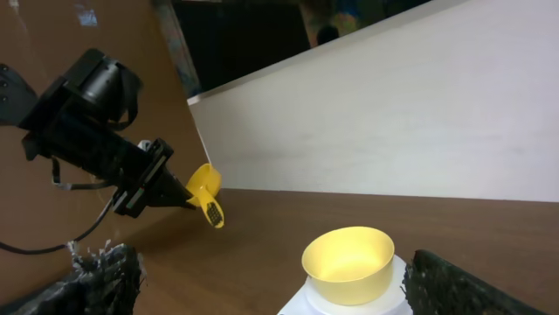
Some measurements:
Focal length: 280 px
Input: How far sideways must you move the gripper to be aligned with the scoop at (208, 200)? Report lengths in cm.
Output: left 9.0
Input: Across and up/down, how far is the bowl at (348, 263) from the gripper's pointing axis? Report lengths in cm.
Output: right 10.2 and down 23.8
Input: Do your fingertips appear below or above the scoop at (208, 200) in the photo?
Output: below
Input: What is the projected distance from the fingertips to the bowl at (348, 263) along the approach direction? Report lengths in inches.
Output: 9.3
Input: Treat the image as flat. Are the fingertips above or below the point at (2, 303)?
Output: above
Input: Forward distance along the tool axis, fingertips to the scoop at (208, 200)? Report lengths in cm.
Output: 23.6
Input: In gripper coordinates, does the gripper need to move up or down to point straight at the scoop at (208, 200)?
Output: down
